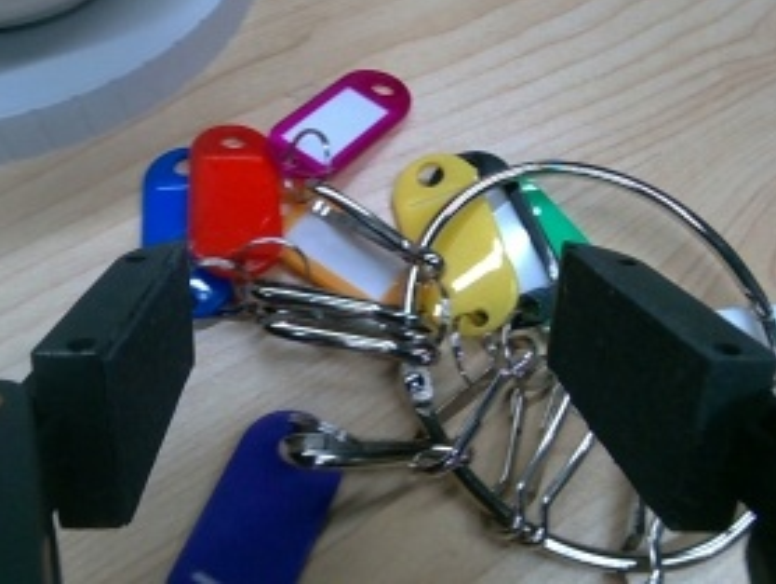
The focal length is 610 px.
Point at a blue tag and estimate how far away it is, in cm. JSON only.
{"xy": [260, 523], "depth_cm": 11.5}
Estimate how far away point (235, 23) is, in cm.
17.9
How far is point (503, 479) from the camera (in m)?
0.12
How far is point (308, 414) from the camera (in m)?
0.13
